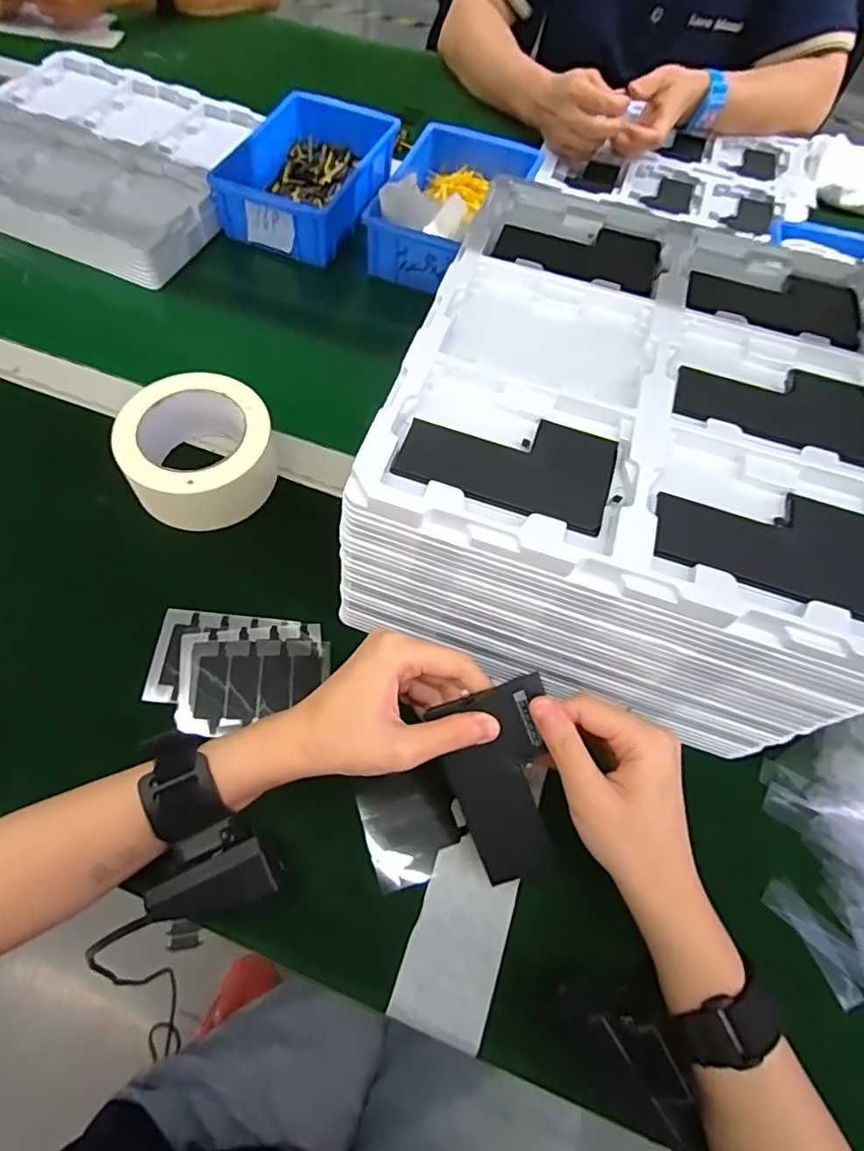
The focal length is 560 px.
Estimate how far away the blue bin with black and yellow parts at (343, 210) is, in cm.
60.4
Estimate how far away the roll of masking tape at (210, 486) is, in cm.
42.2
